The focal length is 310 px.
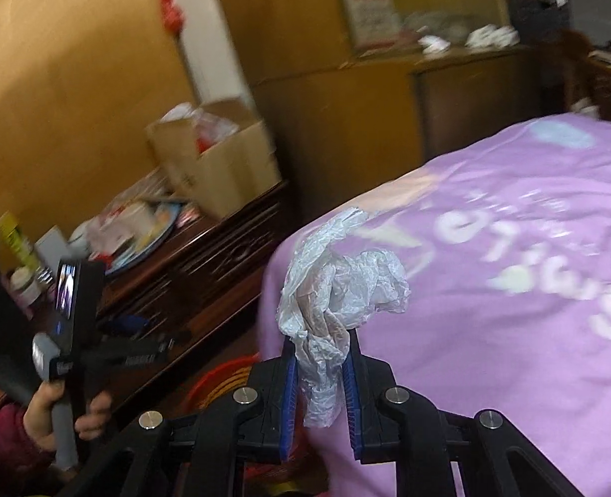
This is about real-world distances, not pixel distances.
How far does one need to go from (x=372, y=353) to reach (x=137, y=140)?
1.02m

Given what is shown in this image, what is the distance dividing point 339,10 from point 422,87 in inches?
8.44

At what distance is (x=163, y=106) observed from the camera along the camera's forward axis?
2.964 ft

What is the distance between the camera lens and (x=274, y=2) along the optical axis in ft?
1.66

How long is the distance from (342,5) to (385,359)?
0.58 metres

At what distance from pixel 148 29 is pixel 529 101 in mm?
1374

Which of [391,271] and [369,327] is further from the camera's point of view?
[369,327]

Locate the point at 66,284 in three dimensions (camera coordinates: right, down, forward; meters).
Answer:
(-0.219, 0.030, 0.217)

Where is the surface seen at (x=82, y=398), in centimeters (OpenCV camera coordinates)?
(-22.0, 14.3, 21.4)

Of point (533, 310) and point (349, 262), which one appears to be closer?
point (349, 262)

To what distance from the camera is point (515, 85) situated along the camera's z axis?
68.3cm

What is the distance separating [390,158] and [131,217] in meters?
0.65

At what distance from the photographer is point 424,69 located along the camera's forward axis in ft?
1.33

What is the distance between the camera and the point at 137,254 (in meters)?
0.66

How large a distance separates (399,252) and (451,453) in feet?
0.85

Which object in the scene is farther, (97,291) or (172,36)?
(172,36)

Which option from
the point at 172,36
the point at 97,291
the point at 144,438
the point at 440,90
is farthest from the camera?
the point at 172,36

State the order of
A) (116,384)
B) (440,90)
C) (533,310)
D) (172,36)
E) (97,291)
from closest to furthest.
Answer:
(533,310)
(97,291)
(440,90)
(116,384)
(172,36)

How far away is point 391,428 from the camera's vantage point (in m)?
0.07

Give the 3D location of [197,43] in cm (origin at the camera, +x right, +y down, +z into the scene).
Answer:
(-36.5, -67.9, 81.0)

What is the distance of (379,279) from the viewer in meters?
0.12

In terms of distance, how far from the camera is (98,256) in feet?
2.13

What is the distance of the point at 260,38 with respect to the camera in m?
0.61
